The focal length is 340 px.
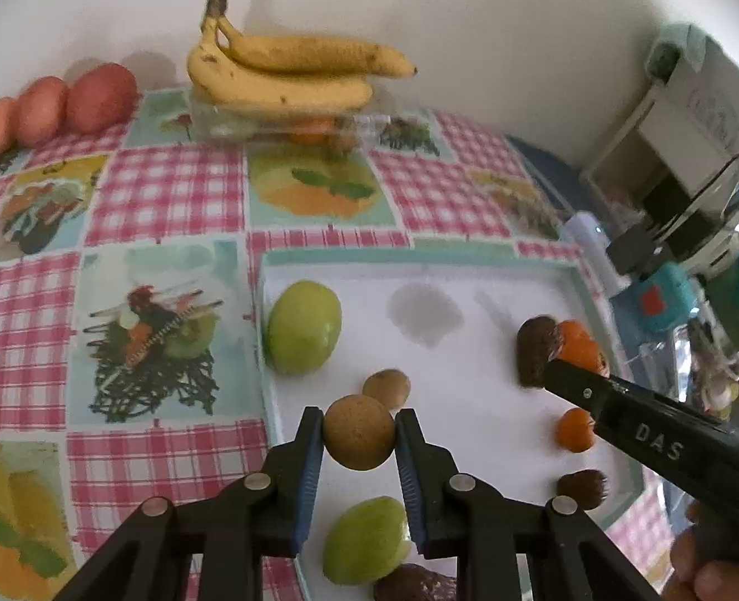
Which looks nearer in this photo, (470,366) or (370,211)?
(470,366)

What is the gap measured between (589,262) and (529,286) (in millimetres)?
142

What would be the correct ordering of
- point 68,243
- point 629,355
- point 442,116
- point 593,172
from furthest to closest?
point 593,172
point 442,116
point 629,355
point 68,243

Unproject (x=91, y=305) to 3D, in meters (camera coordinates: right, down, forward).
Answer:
(-0.175, -0.001, 0.163)

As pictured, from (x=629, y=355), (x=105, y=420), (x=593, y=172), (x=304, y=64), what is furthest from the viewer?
(x=593, y=172)

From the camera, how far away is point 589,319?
28.2 cm

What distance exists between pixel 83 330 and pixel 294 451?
0.17 metres

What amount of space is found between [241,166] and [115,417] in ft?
0.70

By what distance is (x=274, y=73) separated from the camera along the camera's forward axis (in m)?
0.25

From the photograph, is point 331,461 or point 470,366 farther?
point 470,366

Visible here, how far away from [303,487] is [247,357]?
127mm

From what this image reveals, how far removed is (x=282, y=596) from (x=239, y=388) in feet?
0.39

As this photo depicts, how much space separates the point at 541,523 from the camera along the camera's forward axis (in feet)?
0.19

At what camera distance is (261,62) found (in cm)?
23.3

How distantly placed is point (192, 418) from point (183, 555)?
119mm

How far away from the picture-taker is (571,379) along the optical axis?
151 mm

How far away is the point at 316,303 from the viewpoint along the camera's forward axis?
0.565 feet

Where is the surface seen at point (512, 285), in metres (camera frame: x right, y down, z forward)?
(0.128, -0.015, 0.285)

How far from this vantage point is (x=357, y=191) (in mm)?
278

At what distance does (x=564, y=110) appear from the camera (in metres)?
0.46

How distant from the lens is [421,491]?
0.07 meters

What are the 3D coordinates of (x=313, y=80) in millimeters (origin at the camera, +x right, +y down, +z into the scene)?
(-46, -193, 250)

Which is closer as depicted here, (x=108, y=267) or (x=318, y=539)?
(x=318, y=539)
